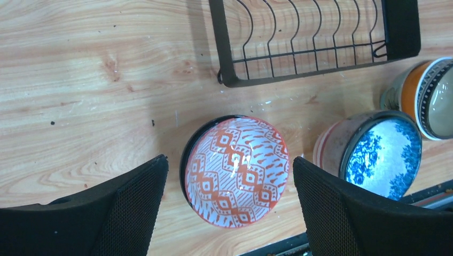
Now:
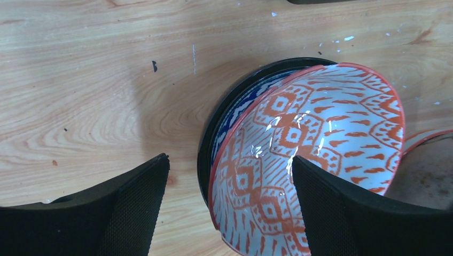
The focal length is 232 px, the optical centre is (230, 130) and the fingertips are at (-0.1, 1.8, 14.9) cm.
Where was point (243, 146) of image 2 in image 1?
[205, 164]
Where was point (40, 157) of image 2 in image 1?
[77, 182]
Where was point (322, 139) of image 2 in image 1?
[253, 160]
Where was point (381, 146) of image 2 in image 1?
[280, 159]
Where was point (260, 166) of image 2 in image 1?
[217, 177]
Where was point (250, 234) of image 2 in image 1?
[210, 212]
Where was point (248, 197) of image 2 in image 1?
[210, 195]
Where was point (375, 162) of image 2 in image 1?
[279, 169]
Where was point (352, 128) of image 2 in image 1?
[266, 151]
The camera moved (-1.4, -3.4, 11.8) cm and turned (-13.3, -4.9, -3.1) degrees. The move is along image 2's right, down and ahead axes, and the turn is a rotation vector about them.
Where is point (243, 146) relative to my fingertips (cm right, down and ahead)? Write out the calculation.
In image 1: (205, 164)
Lens distortion: small
Without the rotation = (205, 164) rotated by (13.3, 4.9, 3.1) degrees = (225, 109)
Shift in y = 109 - 146 = -37 px
Pixels from centre = 109 - 130 = -21 px
Depth = (focal length × move down - pixels from centre × move ahead) / shift = (232 × (-3.4) - (-21) × 11.8) / (-37) = (-788.8 - (-247.8)) / (-37) = -541 / (-37) = 14.6 cm
Right of the camera = (x - centre x) × depth / focal length = (243 - 230) × 14.6 / 232 = 0.8 cm
Down from the camera = (y - centre y) × depth / focal length = (146 - 130) × 14.6 / 232 = 1.0 cm
Offset = (right, down, depth) - fingertips = (0.8, 1.0, 14.6) - (-0.1, 1.8, 14.9) = (0.9, -0.8, -0.3) cm
Between the fingers? yes
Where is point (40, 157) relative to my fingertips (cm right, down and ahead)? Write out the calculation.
In image 1: (77, 182)
Lens distortion: small
Without the rotation = (77, 182) rotated by (13.3, 4.9, 3.1) degrees = (106, 119)
Shift in x = 106 - 40 = 66 px
Pixels from centre = 106 - 230 = -124 px
Depth = (focal length × move right - pixels from centre × move ahead) / shift = (232 × (-1.4) - (-124) × 11.8) / 66 = (-324.8 - (-1463.2)) / 66 = 1138.4 / 66 = 17.2 cm
Right of the camera ≈ -14.3 cm
Down from the camera ≈ 2.0 cm
Offset = (right, down, depth) - fingertips = (-14.3, 2.0, 17.2) - (-0.1, 1.8, 14.9) = (-14.2, 0.2, 2.3) cm
Between the fingers? no
